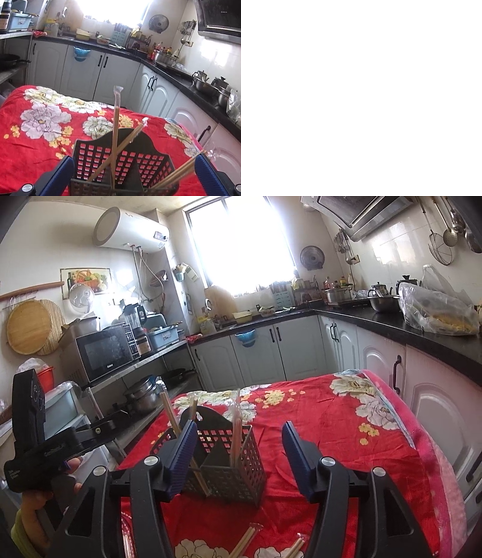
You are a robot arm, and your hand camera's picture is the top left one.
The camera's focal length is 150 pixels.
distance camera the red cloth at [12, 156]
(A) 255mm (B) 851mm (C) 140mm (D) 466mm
(A)
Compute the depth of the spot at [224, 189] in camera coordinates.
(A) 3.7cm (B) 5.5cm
(B)
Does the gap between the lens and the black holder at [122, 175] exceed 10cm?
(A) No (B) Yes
(B)
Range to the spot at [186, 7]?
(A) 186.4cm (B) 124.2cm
(A)
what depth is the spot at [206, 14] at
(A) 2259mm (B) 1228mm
(B)
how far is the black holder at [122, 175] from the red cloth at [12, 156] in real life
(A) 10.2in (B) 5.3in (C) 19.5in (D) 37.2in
(A)
